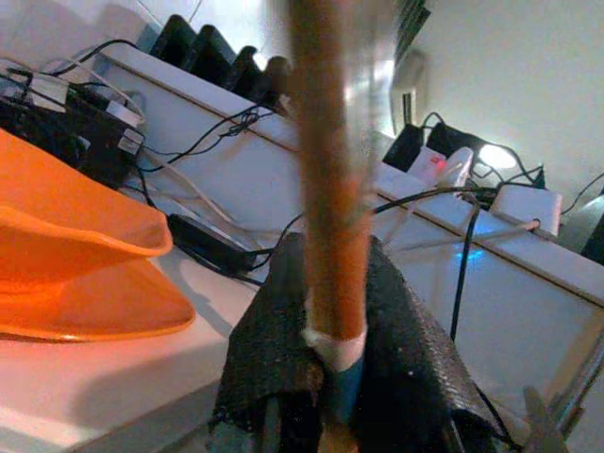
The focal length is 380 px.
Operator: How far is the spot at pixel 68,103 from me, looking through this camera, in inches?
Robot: The spot at pixel 68,103 sits about 21.9 in away.
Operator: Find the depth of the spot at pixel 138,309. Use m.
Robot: 0.262 m.
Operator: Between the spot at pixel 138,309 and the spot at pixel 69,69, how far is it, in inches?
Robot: That's roughly 23.5 in.
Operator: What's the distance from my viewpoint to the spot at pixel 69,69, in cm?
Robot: The spot at pixel 69,69 sits about 66.2 cm away.
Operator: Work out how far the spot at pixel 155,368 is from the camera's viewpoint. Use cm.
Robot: 22.3 cm from the camera.
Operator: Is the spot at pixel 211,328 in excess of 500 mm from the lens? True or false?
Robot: False.
